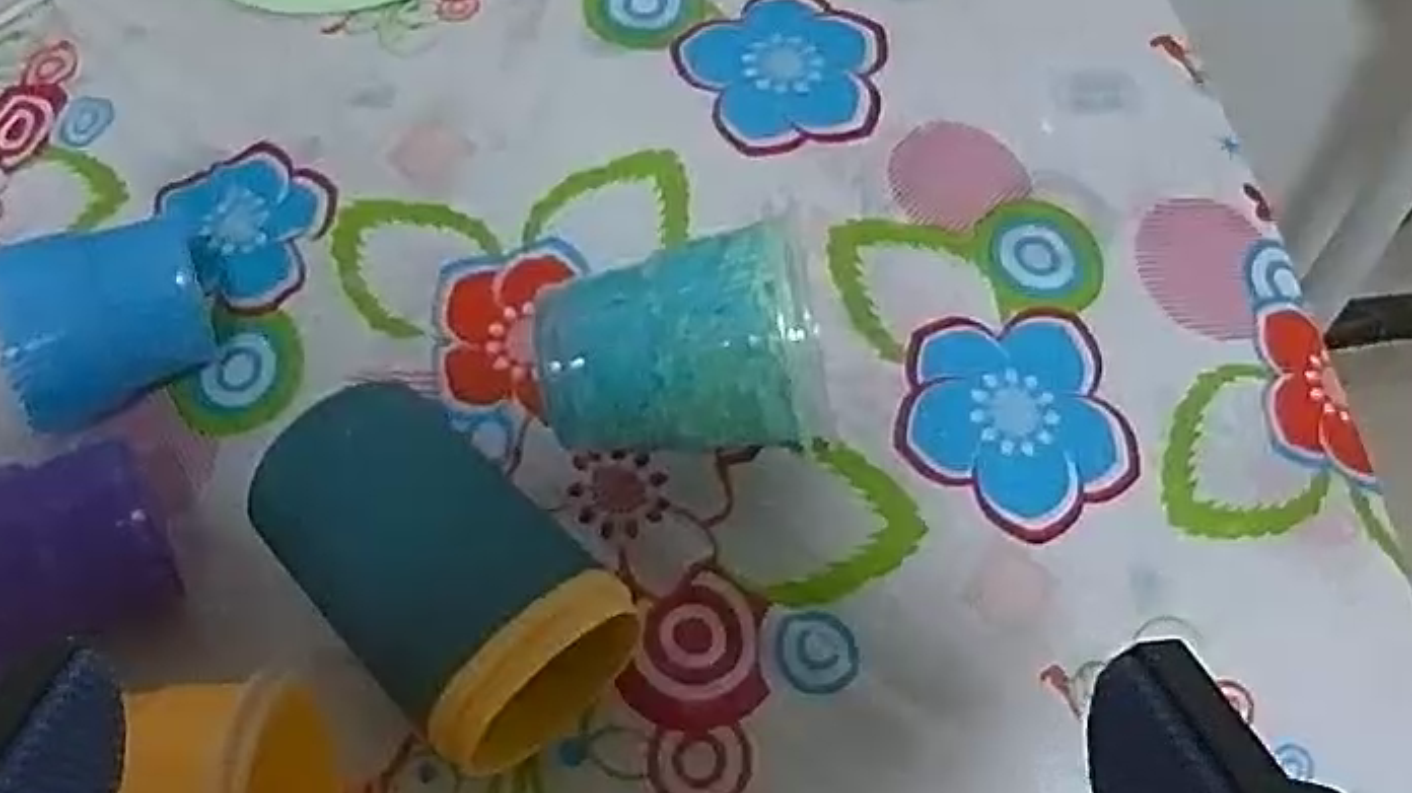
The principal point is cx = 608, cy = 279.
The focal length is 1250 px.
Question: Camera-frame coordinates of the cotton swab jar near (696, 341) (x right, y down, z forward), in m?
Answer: (0.027, 0.010, 0.348)

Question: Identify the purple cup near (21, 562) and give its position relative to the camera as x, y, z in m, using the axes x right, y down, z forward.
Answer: (-0.164, 0.072, 0.320)

